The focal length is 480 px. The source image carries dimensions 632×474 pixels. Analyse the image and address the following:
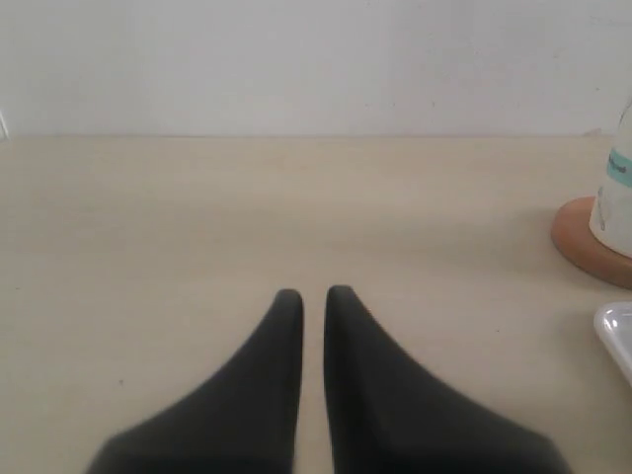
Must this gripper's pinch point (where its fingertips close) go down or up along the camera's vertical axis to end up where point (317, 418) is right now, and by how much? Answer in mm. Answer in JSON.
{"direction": "down", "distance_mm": 93}

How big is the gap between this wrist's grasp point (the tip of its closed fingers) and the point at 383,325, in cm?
25.9

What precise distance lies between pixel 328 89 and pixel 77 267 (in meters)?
0.370

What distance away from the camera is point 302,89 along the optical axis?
2.088ft

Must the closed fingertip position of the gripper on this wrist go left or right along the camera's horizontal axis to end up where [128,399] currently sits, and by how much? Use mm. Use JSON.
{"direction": "left", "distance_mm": 121}

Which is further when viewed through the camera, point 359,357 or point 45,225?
point 45,225

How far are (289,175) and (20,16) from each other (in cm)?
38.0

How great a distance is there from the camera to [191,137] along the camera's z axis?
26.74 inches

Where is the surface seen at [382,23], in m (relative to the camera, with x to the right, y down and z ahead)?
(0.082, -0.231, 0.589)

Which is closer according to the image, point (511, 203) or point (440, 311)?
point (440, 311)

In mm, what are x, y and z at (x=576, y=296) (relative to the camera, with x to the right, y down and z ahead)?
(211, 66, 395)

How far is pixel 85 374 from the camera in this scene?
333mm

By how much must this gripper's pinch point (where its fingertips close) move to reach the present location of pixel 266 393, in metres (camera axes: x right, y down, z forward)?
(-0.008, -0.007, -0.050)

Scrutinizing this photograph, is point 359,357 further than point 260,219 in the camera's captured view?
No

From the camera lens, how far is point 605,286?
1.330ft

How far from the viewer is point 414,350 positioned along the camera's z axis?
348mm

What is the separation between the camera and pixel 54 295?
15.77 inches

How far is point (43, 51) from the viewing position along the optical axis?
24.34 inches

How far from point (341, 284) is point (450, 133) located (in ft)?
1.145

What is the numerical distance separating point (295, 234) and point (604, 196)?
0.272 meters

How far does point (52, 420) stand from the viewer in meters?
0.303

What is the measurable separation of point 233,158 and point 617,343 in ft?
1.481

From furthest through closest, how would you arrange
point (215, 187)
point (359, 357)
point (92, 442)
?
point (215, 187)
point (92, 442)
point (359, 357)

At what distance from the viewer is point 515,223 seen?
0.488 meters

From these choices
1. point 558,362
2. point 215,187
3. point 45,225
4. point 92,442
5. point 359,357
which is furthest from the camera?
point 215,187

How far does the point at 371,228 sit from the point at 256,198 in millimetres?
135

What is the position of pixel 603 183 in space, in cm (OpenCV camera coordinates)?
(24.7, -2.7, 41.8)
